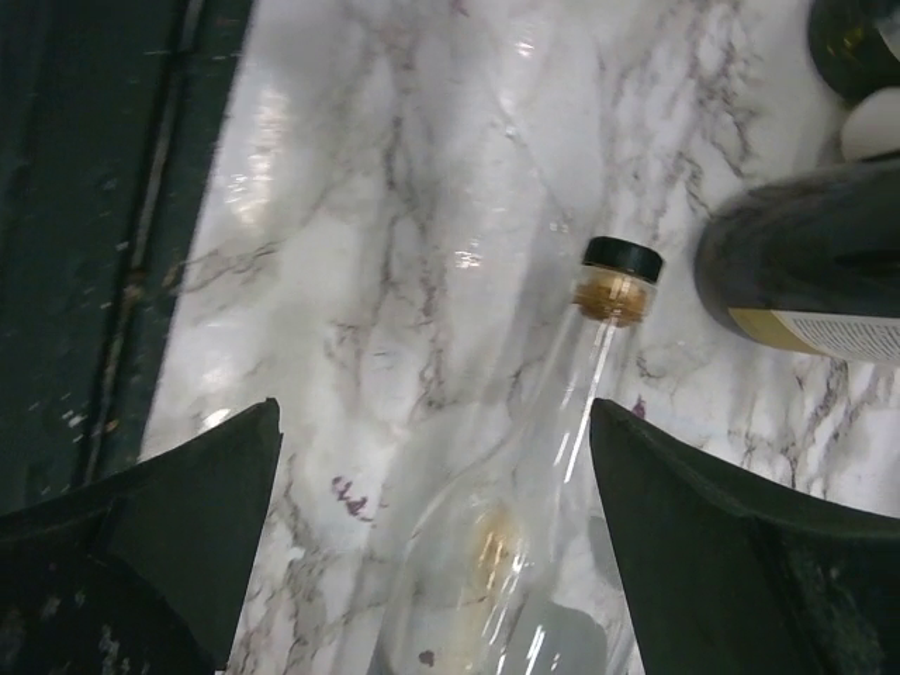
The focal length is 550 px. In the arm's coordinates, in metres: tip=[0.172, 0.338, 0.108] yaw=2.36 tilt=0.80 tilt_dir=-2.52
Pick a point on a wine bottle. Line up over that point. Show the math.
Wine bottle: at (854, 34)
Going straight down, the gripper lands at: (407, 370)
Offset right in the picture ≈ 0.189 m
Offset up in the picture ≈ 0.138 m
Picture right, in the arm's axes = (cos(yaw), sin(yaw)) = (cos(2.36), sin(2.36)) = (-0.710, 0.704)
Picture up, in the arm's axes = (-sin(yaw), cos(yaw)) = (-0.704, -0.710)
Move = offset right × picture right + offset up × picture up = 0.189 × (-0.710, 0.704) + 0.138 × (-0.704, -0.710) = (-0.231, 0.035) m
Goal = tip + move = (0.172, 0.338) + (-0.231, 0.035) = (-0.059, 0.373) m
Distance to move = √((-0.231)² + 0.035²) = 0.234 m
Already lined up (within 0.02 m)? 0.234 ≥ 0.02, so no
